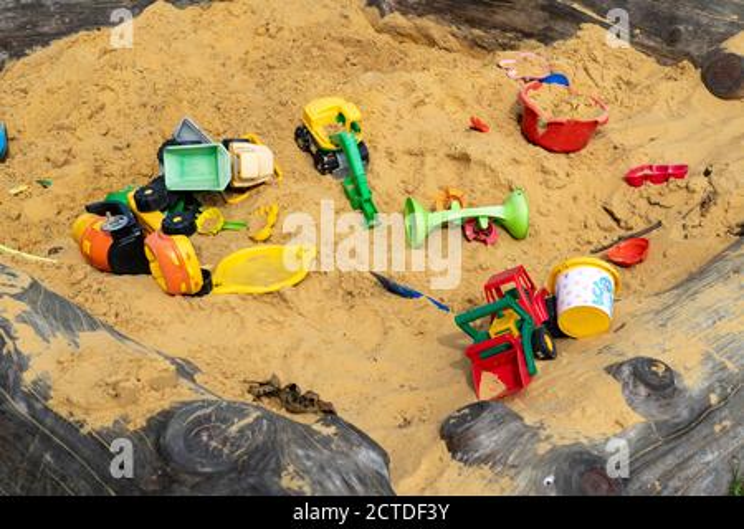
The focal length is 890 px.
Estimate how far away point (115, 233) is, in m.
3.41
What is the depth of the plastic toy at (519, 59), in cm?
483.4
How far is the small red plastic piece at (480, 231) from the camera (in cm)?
386.7
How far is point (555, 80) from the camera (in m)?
4.62
